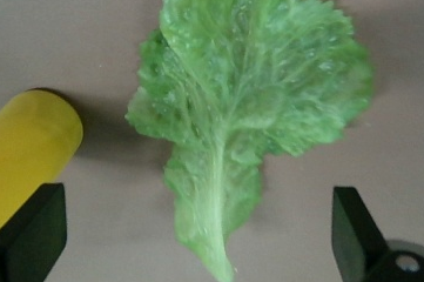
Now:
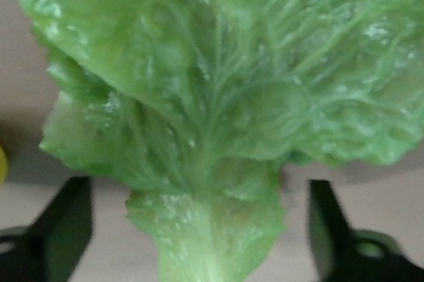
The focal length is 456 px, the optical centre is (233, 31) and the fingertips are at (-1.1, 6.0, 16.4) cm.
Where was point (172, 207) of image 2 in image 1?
[196, 165]
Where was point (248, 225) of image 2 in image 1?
[239, 187]
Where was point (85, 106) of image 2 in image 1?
[152, 98]
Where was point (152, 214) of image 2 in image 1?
[182, 171]
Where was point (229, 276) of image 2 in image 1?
[224, 221]
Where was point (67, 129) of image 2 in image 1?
[141, 110]
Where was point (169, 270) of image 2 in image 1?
[185, 214]
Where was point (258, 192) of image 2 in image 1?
[250, 160]
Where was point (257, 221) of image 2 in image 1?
[245, 187]
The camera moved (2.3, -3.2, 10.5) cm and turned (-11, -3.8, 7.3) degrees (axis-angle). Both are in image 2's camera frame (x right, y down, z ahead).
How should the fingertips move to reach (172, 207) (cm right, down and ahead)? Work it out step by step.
Match in image 1: (196, 165)
Lens distortion: small
With the camera's turn undone = (196, 165) rotated by (11, 3.8, -7.3) degrees = (238, 75)
Shift in y = 75 − 207 = -132 px
Pixels from centre = 75 − 31 = 44 px
Depth = (focal length × move down − pixels from centre × move ahead) / shift = (456 × (-3.2) − 44 × 10.5) / (-132) = (-1459.2 − 462) / (-132) = -1921.2 / (-132) = 14.6 cm
Right of the camera = (x − centre x) × depth / focal length = (172 − 233) × 14.6 / 456 = -2.0 cm
Down from the camera = (y − centre y) × depth / focal length = (207 − 31) × 14.6 / 456 = 5.6 cm
From the fingertips = (right, down, depth) − fingertips = (-2.0, 5.6, 14.6) − (-1.1, 6.0, 16.4) = (-0.9, -0.4, -1.8) cm
Between the fingers? yes
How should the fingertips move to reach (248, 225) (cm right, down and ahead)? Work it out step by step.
Match in image 1: (239, 187)
Lens distortion: small
With the camera's turn undone = (239, 187) rotated by (11, 3.8, -7.3) degrees = (282, 91)
Shift in y = 91 − 225 = -134 px
Pixels from centre = 91 − 31 = 60 px
Depth = (focal length × move down − pixels from centre × move ahead) / shift = (456 × (-3.2) − 60 × 10.5) / (-134) = (-1459.2 − 630) / (-134) = -2089.2 / (-134) = 15.6 cm
Right of the camera = (x − centre x) × depth / focal length = (248 − 233) × 15.6 / 456 = 0.5 cm
Down from the camera = (y − centre y) × depth / focal length = (225 − 31) × 15.6 / 456 = 6.6 cm
From the fingertips = (right, down, depth) − fingertips = (0.5, 6.6, 15.6) − (-1.1, 6.0, 16.4) = (1.6, 0.6, -0.8) cm
Between the fingers? yes
